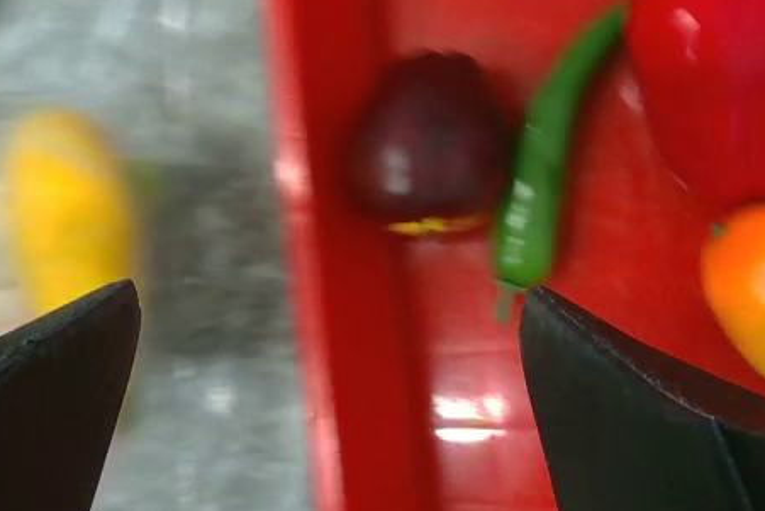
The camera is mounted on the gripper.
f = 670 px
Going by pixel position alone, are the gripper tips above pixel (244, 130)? No
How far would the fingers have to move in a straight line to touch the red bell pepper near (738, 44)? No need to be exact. 0.18 m
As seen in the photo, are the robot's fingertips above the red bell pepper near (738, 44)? No
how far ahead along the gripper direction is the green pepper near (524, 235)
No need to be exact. 0.10 m
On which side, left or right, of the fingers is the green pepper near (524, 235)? Right
